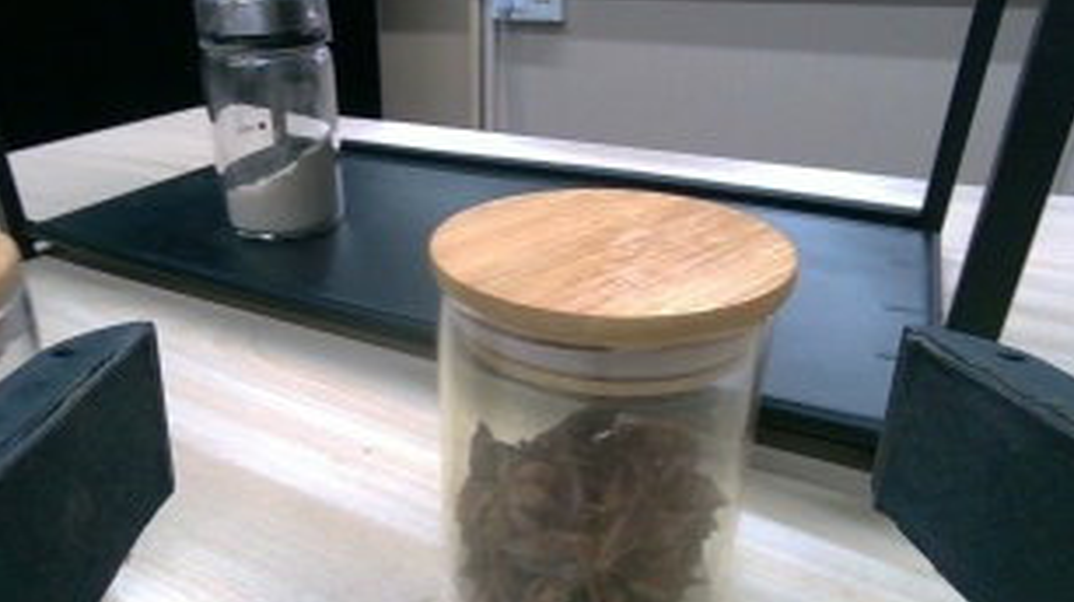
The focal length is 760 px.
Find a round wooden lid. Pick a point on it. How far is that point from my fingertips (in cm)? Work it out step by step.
Where the fingertips would meet: at (510, 342), depth ≈ 11.2 cm
Round wooden lid: at (589, 267), depth ≈ 13.2 cm
Ahead = object depth - fingertip depth = 13.2 - 11.2 = 2.0 cm
Right of the fingertips ≈ 1.5 cm
Down from the fingertips ≈ -1.2 cm
Distance = √(ahead² + right² + down²) = √(2.0² + 1.5² + (-1.2)²) = 2.8 cm
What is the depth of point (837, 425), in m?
0.206
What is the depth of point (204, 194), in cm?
42.1
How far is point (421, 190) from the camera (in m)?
0.421
